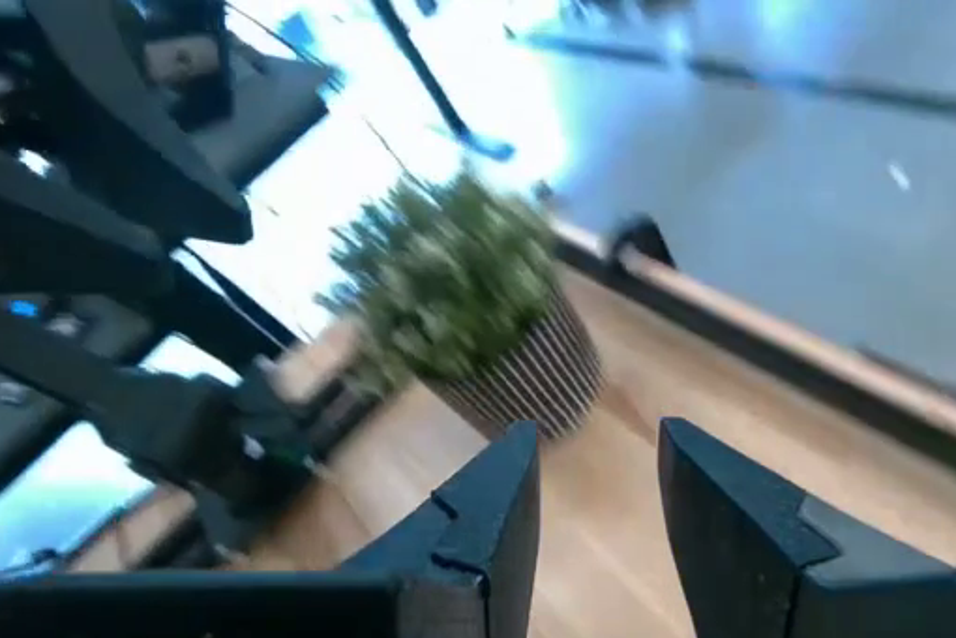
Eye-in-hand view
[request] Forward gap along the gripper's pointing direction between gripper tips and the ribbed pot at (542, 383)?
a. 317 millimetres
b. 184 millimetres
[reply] a
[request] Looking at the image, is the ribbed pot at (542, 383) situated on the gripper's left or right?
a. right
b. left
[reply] b
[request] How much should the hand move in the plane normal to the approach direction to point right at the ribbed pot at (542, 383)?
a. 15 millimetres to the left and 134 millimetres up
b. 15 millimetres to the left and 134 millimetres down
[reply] b
